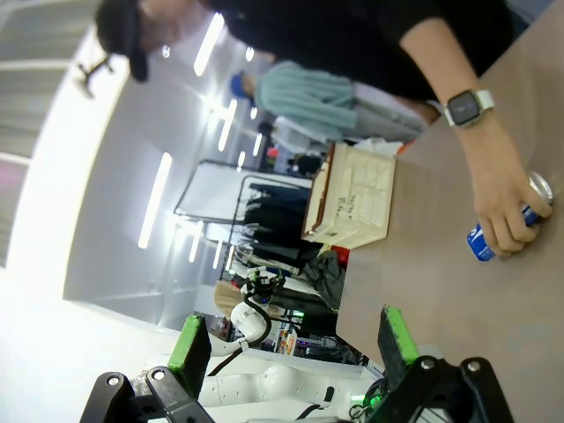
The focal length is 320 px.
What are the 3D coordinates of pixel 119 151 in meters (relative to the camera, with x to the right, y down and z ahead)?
(-1.260, -0.510, 2.186)

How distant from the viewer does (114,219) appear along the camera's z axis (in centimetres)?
229.9

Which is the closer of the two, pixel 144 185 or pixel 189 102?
pixel 144 185

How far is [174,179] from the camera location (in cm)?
339.1

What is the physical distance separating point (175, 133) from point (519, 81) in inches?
128.89

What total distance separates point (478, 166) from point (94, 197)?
7.427 feet

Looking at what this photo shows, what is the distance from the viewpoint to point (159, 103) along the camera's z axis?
2.676 meters

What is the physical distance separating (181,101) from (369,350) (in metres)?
3.143

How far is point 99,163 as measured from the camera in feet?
6.378

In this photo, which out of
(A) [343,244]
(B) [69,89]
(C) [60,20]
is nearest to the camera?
(A) [343,244]

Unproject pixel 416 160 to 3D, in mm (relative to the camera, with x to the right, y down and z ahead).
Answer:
(346, -151, 789)

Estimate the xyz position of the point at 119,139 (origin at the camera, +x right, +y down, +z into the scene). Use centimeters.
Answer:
(-124.4, -59.0, 214.5)

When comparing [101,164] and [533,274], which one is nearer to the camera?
[533,274]

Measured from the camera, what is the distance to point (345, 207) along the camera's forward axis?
0.896m

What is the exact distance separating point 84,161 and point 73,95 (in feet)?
1.978

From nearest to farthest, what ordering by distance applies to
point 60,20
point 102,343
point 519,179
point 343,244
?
point 519,179, point 343,244, point 102,343, point 60,20

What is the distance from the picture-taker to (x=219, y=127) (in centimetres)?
432.6

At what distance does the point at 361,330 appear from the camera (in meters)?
0.912

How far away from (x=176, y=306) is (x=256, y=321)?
3411mm

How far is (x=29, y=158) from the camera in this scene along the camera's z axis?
7.071 ft

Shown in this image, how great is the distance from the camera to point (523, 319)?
0.996ft

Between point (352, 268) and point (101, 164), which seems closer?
point (352, 268)

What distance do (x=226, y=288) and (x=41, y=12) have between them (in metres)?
3.731
